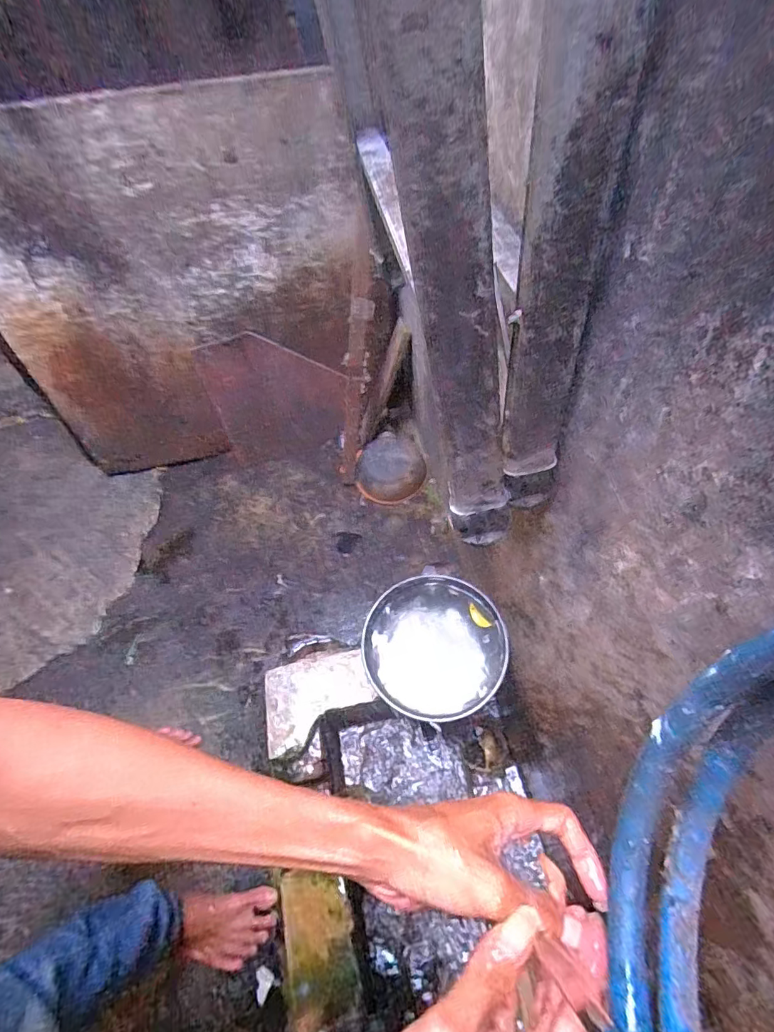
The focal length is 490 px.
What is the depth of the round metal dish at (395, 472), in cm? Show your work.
Edges: (391, 431), (391, 504)
True size: about 18.9 cm
Size in the image = 504 - 431 = 73 px
Distance from the camera = focal length * true size / size in the image = 490 * 18.9 / 73 = 126.9 cm
